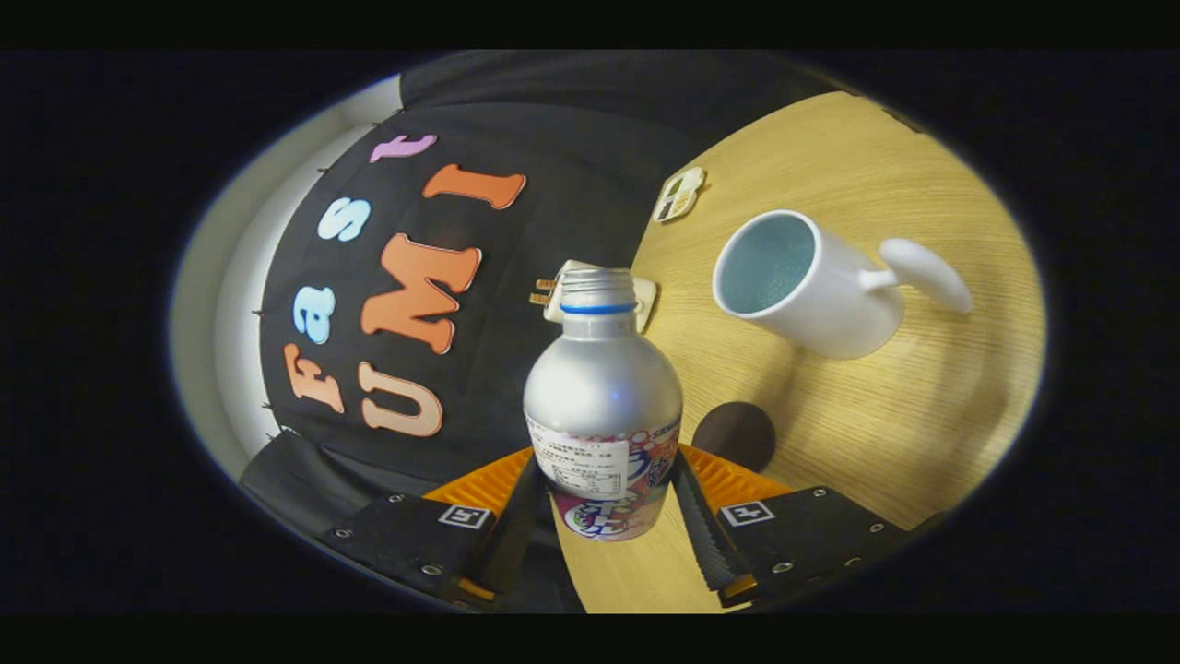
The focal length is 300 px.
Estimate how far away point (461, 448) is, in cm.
89.1
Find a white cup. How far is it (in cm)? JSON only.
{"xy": [825, 316], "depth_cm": 10.8}
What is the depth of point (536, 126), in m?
0.580
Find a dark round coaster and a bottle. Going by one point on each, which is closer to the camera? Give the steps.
Dark round coaster: at (735, 430), depth ≈ 22.8 cm
Bottle: at (604, 397), depth ≈ 9.2 cm
Compare the depths: 9.2 < 22.8
Closer to the camera: bottle
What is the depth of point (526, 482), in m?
0.102
